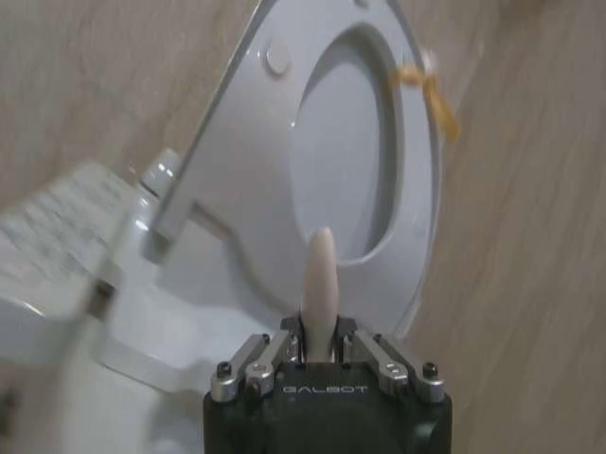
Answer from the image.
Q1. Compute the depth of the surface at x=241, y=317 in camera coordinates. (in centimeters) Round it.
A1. 39 centimeters.

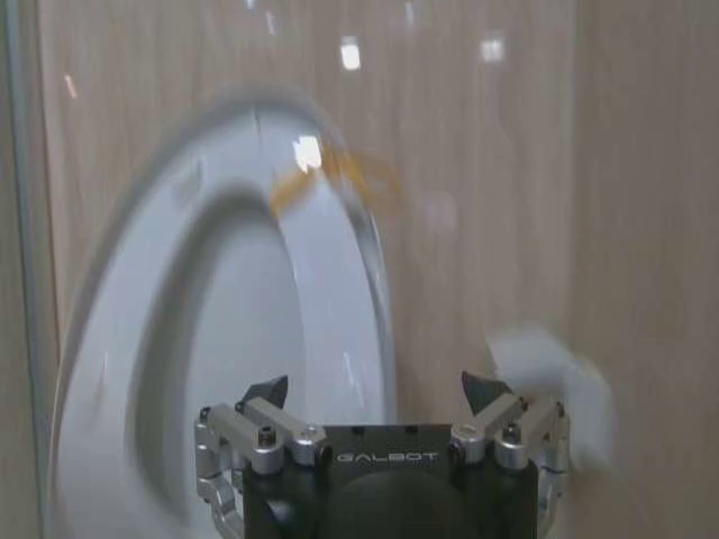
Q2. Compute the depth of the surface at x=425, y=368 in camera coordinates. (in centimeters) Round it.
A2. 70 centimeters.

